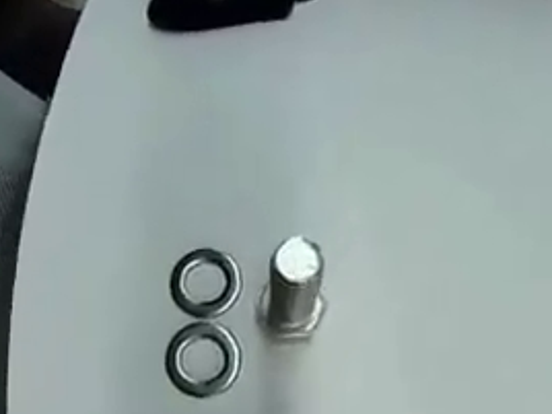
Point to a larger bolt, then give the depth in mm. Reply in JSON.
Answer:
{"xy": [293, 285], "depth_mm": 145}

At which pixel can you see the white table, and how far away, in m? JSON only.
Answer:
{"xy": [497, 231], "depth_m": 0.231}

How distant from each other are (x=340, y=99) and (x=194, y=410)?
20.6cm

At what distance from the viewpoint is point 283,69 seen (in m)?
0.292

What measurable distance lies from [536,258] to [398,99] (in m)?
0.133

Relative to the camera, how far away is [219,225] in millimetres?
230

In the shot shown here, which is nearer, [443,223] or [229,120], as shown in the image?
[443,223]

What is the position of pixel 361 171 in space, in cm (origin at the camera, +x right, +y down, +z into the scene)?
(4.9, -2.1, 24.8)

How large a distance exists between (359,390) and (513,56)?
30.3cm

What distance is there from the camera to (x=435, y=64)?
0.300 metres

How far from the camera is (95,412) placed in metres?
0.180

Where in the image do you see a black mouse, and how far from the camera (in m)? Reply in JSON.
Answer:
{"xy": [219, 1], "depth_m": 0.304}

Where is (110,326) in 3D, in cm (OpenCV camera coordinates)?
(-8.4, 5.8, 20.3)

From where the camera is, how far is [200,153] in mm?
255

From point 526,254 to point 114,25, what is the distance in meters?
0.347

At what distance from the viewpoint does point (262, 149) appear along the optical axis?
0.838ft

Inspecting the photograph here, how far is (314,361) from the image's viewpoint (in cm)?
19.4

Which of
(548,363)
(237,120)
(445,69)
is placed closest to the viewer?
(548,363)

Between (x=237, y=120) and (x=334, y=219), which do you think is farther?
(x=237, y=120)

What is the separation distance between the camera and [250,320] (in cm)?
20.4
